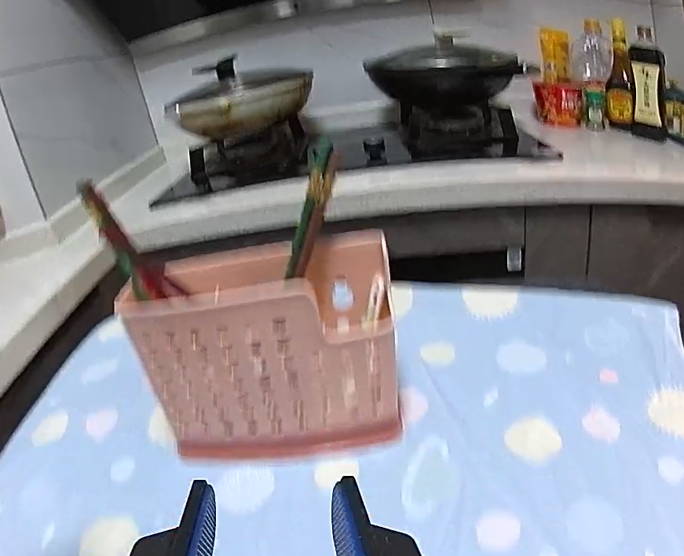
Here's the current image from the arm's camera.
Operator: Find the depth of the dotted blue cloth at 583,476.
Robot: It's roughly 29.9 centimeters from the lens.
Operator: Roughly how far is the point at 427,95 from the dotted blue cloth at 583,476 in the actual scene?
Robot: 76.6 centimeters
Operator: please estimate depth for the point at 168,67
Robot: Roughly 118.9 centimeters from the viewpoint.
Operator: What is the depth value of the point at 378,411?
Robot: Looks like 34.7 centimeters.
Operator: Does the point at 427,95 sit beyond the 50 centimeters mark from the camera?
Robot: yes
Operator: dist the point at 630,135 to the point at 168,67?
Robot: Around 116.8 centimeters.
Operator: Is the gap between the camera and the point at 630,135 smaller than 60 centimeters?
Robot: no
